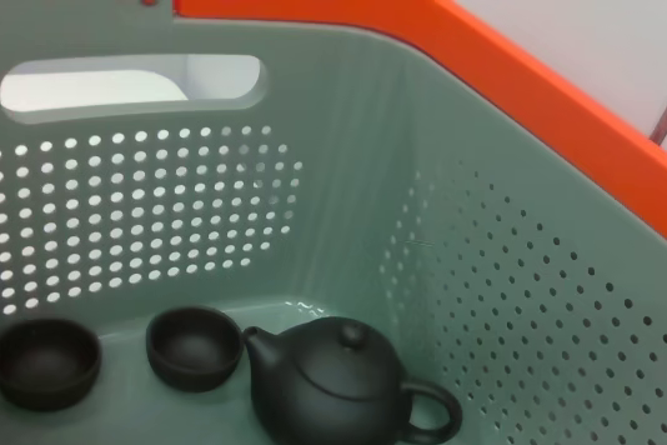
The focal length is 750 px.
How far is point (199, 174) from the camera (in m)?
0.359
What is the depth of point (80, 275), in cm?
35.9
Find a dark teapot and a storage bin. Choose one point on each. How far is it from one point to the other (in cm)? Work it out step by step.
Dark teapot: pixel (334, 390), depth: about 36.0 cm
Storage bin: pixel (513, 236), depth: about 34.0 cm
Gap across the image: about 10.8 cm
Depth gap = 36.0 - 34.0 = 2.0 cm
Total distance = sqrt(gap across the image^2 + depth gap^2) = sqrt(10.8^2 + 2.0^2) = 11.0 cm
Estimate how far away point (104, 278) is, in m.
0.369
